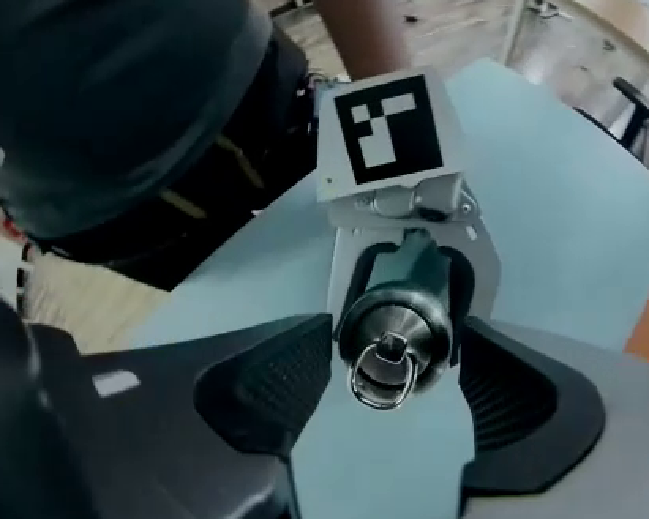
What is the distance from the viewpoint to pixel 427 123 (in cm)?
9.7

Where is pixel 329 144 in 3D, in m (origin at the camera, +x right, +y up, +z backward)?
(0.000, 0.063, -0.123)

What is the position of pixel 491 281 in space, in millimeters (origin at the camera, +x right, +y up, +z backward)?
(109, -20, -134)

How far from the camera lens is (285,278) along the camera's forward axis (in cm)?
27.9

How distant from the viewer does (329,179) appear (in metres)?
0.134

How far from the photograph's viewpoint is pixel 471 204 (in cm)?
12.3

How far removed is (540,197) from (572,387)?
0.936 ft

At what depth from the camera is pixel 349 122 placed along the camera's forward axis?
0.112 meters

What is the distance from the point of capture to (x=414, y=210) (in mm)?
132

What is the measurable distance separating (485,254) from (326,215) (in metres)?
0.185

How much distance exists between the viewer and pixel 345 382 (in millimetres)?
241

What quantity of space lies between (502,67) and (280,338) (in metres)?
0.503

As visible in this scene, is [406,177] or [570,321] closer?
[406,177]

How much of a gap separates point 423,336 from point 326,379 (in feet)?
0.154

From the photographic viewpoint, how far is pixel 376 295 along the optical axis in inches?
4.49

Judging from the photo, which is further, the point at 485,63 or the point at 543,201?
the point at 485,63

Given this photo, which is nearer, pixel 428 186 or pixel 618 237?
pixel 428 186
